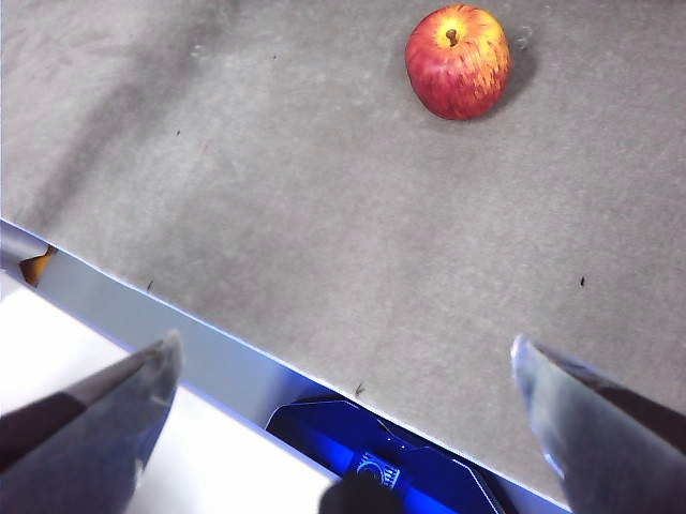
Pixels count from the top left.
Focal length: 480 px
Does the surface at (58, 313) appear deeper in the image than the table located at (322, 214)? Yes
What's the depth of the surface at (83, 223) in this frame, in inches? Maybe 19.1 inches.
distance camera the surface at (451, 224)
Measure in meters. 0.351 meters or so.
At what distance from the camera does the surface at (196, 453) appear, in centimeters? Its depth is about 36.4 centimeters.
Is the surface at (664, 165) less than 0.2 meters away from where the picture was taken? No
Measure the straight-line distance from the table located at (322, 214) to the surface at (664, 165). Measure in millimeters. Best guess: 240 millimeters.
